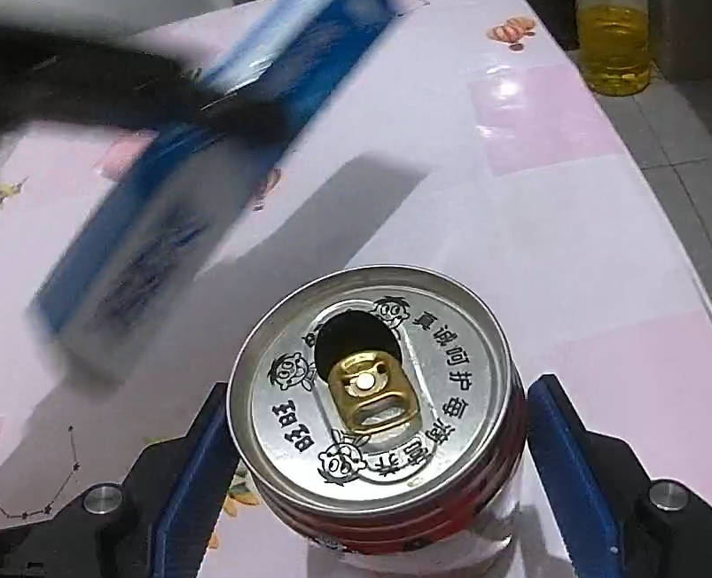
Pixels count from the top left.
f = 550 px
The spot at pixel (7, 427) has a depth from the camera of 10.3 inches.
The distance from the camera to the spot at pixel (87, 365) comes out to 6.9 inches.
Looking at the spot at pixel (561, 571) and the spot at pixel (63, 186), the camera sits closer to the spot at pixel (561, 571).
In the comparison between the spot at pixel (285, 283) and the spot at pixel (565, 483), the closer to the camera is the spot at pixel (565, 483).
The spot at pixel (32, 515) sits 8.6 inches from the camera.
